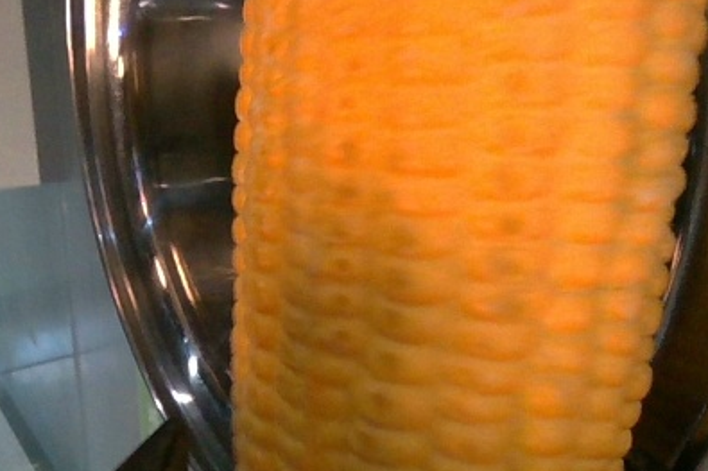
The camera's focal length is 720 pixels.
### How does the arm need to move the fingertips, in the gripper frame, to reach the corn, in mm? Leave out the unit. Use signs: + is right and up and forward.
(5, 34, -16)

